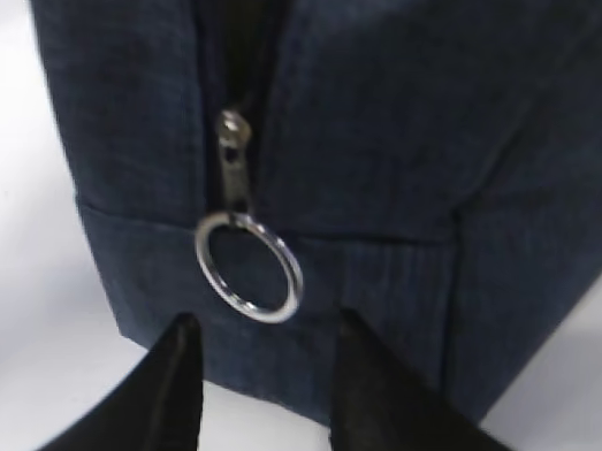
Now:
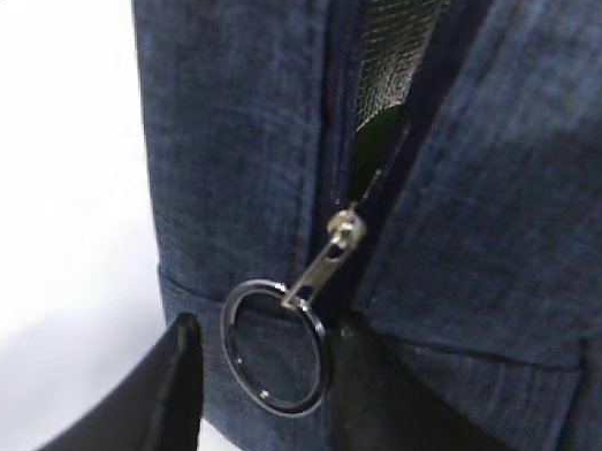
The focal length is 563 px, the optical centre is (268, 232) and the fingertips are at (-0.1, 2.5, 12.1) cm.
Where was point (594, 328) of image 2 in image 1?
[455, 198]
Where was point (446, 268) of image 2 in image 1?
[321, 157]
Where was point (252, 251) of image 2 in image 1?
[156, 164]
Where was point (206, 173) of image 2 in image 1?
[103, 91]
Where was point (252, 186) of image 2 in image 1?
[147, 101]
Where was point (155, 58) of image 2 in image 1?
out of view
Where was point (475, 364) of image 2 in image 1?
[365, 247]
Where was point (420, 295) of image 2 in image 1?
[306, 186]
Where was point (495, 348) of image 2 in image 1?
[377, 228]
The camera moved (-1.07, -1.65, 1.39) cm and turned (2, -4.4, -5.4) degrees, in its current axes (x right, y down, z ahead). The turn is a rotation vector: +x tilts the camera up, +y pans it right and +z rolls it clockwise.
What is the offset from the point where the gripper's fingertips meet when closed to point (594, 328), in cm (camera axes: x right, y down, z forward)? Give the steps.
Match in image 1: (455, 198)
Lens distortion: small
Corrected for the turn = (455, 198) rotated by (-2, 4.4, 5.4) degrees = (506, 237)
Disparity in y = 237 - 328 = -91 px
Pixels from centre = 237 - 232 = 5 px
Depth = (focal length * move down - pixels from centre * move ahead) / disparity = (563 * (-1.65) - 5 * 1.39) / (-91) = (-928.95 - 6.95) / (-91) = -935.9 / (-91) = 10.3 cm
Right of the camera = (x - centre x) * depth / focal length = (594 - 268) * 10.3 / 563 = 6.0 cm
Down from the camera = (y - centre y) * depth / focal length = (328 - 232) * 10.3 / 563 = 1.8 cm
From the fingertips = (right, down, depth) - fingertips = (6.0, 1.8, 10.3) - (-0.1, 2.5, 12.1) = (6.1, -0.7, -1.8) cm
Would the fingertips close on that exact spot? no
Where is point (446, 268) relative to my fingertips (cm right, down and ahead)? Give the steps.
Match in image 1: (321, 157)
Lens distortion: small
Corrected for the turn = (321, 157) rotated by (-2, 4.4, 5.4) degrees = (371, 184)
Disparity in y = 184 - 268 = -84 px
Pixels from centre = 184 - 232 = -48 px
Depth = (focal length * move down - pixels from centre * move ahead) / disparity = (563 * (-1.65) - (-48) * 1.39) / (-84) = (-928.95 - (-66.72)) / (-84) = -862.23 / (-84) = 10.3 cm
Right of the camera = (x - centre x) * depth / focal length = (446 - 268) * 10.3 / 563 = 3.3 cm
Down from the camera = (y - centre y) * depth / focal length = (268 - 232) * 10.3 / 563 = 0.7 cm
From the fingertips = (right, down, depth) - fingertips = (3.3, 0.7, 10.3) - (-0.1, 2.5, 12.1) = (3.4, -1.8, -1.8) cm
Would the fingertips close on that exact spot? no
